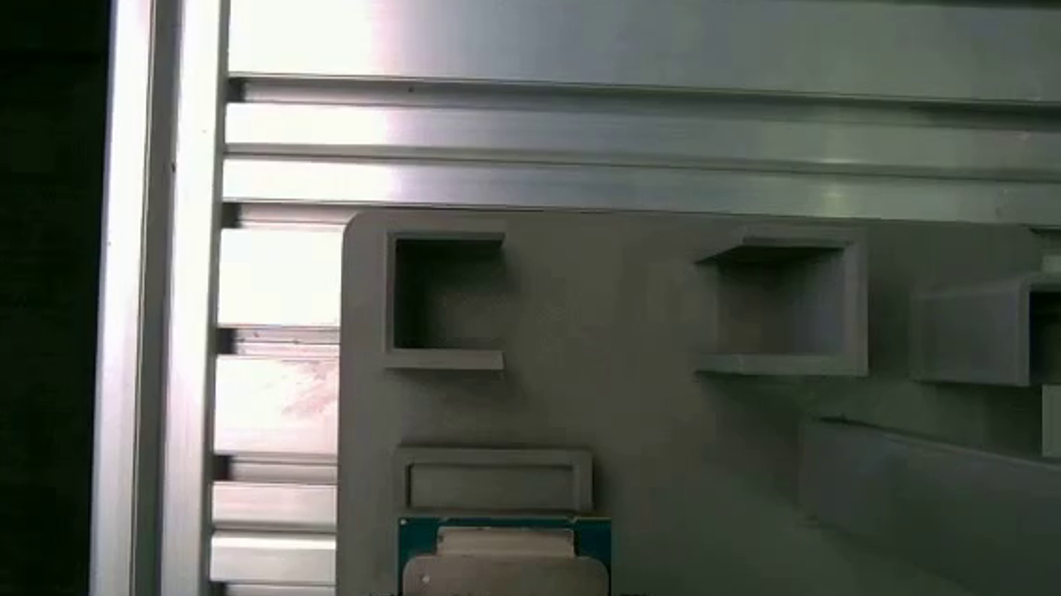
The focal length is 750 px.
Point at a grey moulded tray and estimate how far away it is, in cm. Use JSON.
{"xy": [792, 302], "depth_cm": 21.9}
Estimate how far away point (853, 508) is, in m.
0.20
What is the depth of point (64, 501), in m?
1.06
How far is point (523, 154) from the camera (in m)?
0.24
